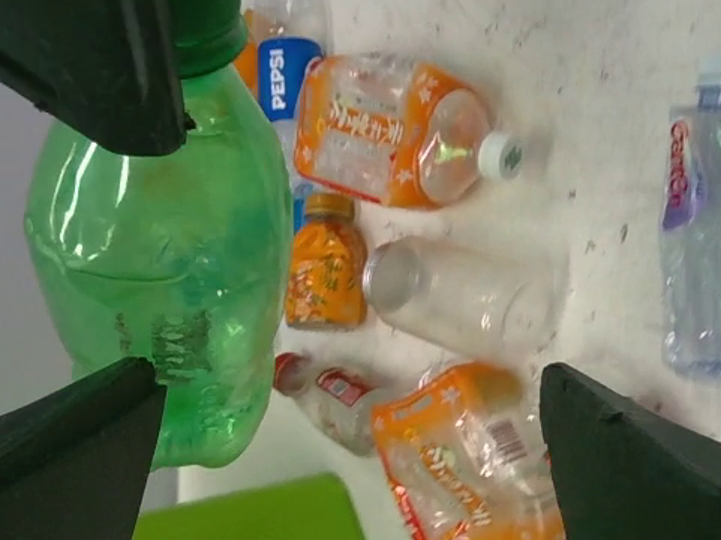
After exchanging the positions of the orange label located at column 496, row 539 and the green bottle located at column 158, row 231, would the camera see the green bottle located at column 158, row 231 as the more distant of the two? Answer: yes
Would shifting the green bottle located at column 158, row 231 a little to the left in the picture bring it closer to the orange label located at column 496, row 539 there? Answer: no
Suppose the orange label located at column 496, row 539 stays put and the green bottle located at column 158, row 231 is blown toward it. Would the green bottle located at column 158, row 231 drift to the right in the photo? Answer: yes
